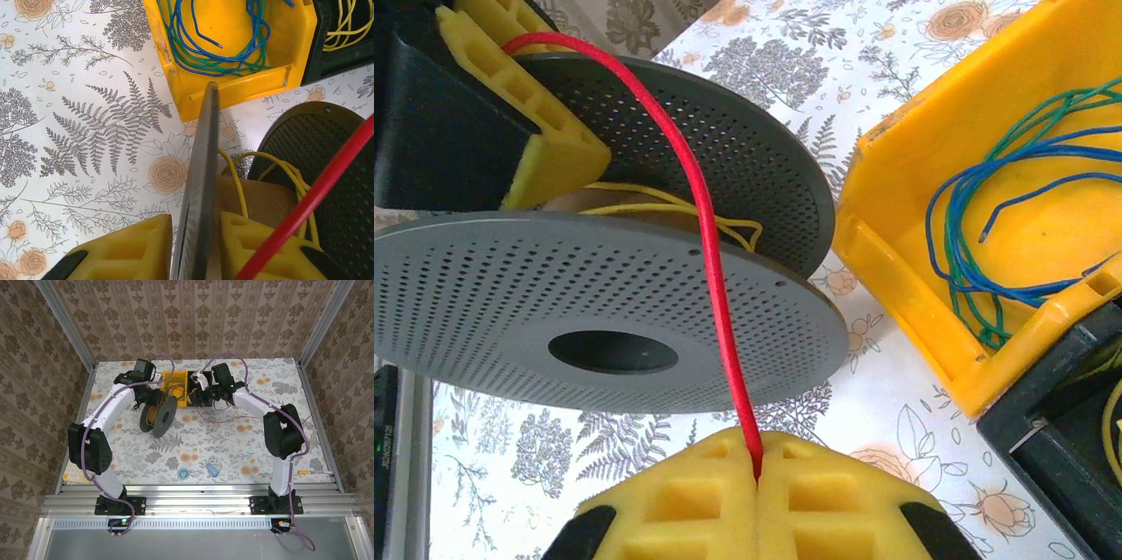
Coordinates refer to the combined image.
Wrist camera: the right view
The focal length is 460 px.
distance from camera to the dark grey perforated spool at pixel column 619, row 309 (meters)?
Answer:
It's 0.139 meters away.
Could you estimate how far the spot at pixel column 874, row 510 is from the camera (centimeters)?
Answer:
6.2 centimeters, roughly.
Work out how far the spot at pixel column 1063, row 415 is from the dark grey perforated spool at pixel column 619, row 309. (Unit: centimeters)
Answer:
About 18.8 centimeters.
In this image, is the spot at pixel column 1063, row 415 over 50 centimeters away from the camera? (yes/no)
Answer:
No.
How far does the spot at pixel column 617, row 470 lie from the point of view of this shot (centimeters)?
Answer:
29.1 centimeters from the camera.
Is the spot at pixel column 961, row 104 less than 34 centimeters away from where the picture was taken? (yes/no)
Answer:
Yes.
